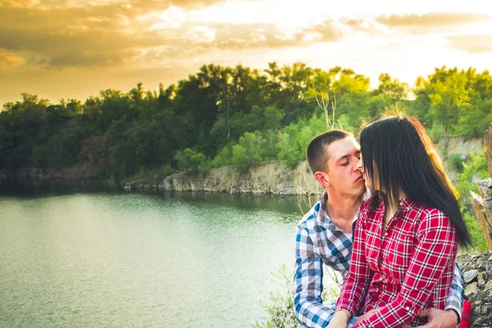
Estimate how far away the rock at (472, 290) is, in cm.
450.6
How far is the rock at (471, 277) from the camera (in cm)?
480.9
